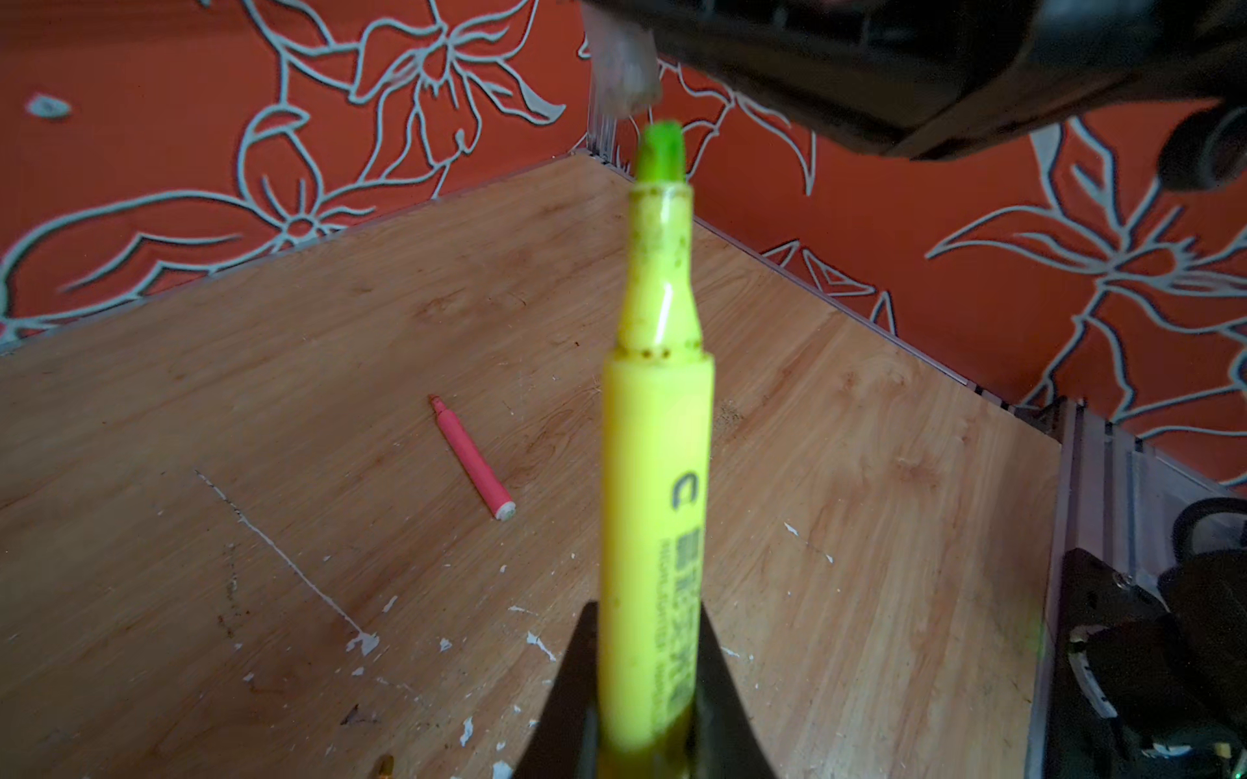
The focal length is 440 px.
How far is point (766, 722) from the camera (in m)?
0.27
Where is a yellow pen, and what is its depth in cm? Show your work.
Location: (658, 439)
Opposite edges: (602, 448), (710, 454)
Size in the image = sqrt((710 - 602)^2 + (454 - 448)^2) = 108 px
Real size ≈ 1.4 cm
Distance = focal length * real size / size in the image = 440 * 1.4 / 108 = 5.7 cm
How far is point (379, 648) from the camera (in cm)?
25.8
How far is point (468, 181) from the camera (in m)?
0.60
